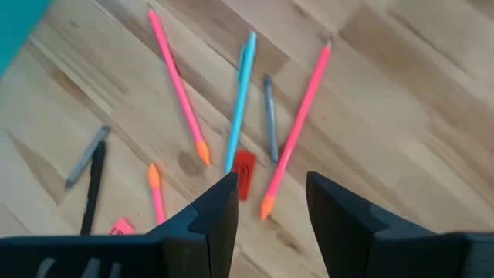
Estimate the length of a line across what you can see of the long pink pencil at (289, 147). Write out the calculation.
Physical size ~ 18.8 cm
Opposite edges: (262, 218), (330, 41)
Size in the image = sqrt((330 - 262)**2 + (218 - 41)**2) = 190 px
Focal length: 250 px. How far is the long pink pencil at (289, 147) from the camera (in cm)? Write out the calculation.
Depth = focal length * physical size / size in the image = 250 * 18.8 / 190 = 24.7 cm
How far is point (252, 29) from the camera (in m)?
0.256
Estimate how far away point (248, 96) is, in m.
0.257
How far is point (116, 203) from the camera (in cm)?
28.3
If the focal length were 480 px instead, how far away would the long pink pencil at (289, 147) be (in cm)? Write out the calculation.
Depth = focal length * physical size / size in the image = 480 * 18.8 / 190 = 47.5 cm
